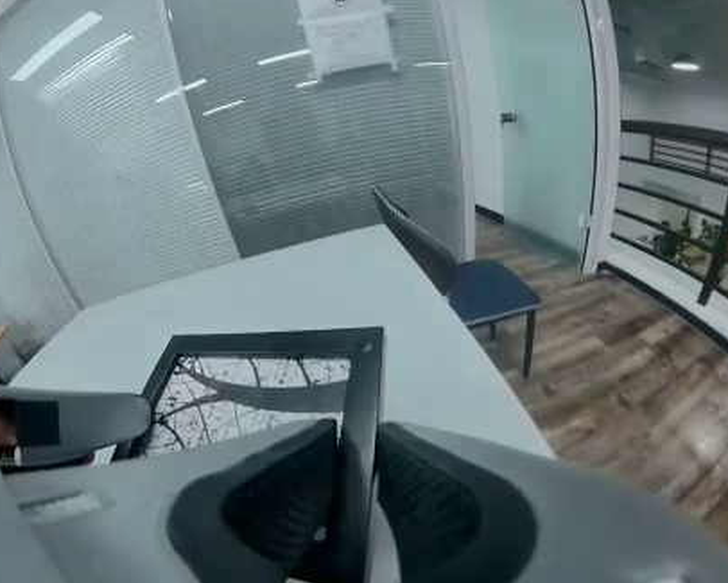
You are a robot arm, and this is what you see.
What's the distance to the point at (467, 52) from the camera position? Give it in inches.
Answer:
76.2 inches.
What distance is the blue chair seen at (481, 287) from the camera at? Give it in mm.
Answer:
1003 millimetres.
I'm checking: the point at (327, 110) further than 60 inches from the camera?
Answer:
No.
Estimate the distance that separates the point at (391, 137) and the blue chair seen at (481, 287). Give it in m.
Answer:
0.756 metres.
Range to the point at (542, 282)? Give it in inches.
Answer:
68.0 inches.
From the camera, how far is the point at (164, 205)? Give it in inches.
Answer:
41.4 inches.
